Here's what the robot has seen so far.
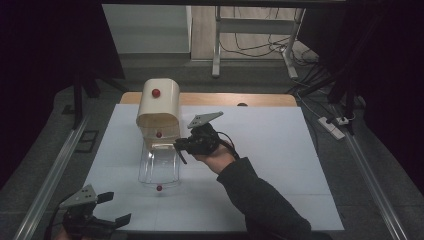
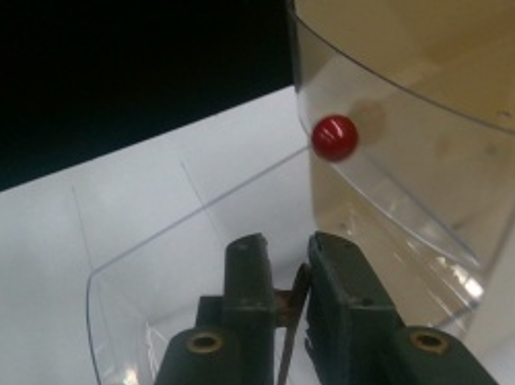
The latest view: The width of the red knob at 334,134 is 16 mm.
